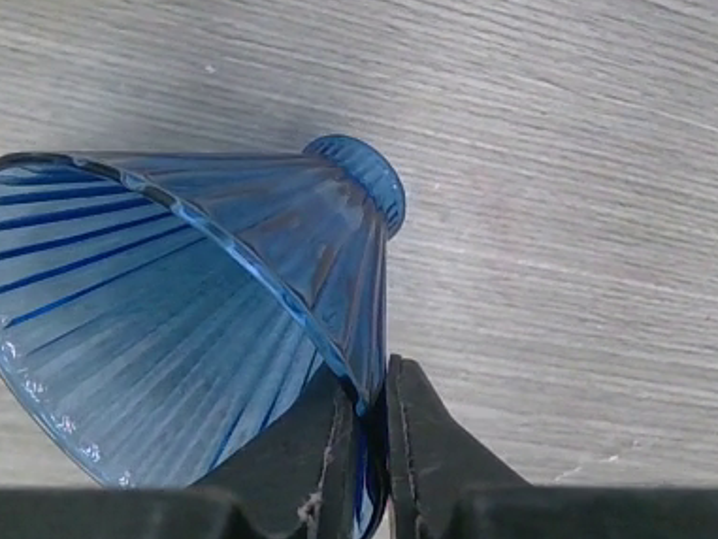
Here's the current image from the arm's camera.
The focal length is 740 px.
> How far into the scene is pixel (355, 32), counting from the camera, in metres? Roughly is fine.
0.20 m
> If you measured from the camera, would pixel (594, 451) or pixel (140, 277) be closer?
pixel (140, 277)
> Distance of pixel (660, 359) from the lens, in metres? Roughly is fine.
0.24 m
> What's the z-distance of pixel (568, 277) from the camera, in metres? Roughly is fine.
0.23 m
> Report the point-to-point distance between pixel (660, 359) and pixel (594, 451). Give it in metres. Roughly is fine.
0.04 m
